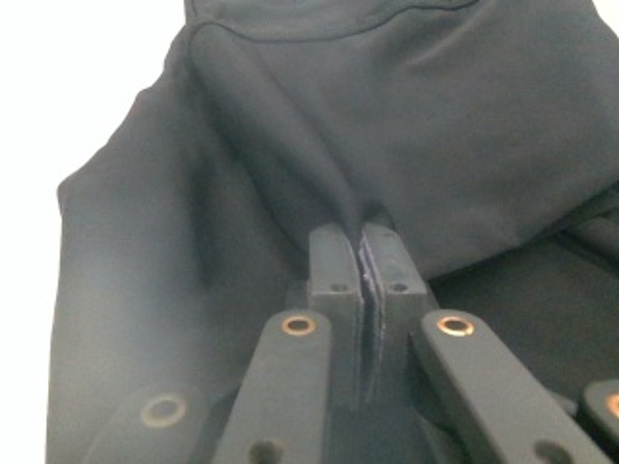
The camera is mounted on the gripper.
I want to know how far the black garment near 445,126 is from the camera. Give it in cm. Approximately 17.4 centimeters.
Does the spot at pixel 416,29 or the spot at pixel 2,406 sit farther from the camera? The spot at pixel 416,29 sits farther back.
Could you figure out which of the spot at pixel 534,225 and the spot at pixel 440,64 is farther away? The spot at pixel 440,64 sits farther back.
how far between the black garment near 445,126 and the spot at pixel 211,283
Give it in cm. It comes to 11.4 centimeters.
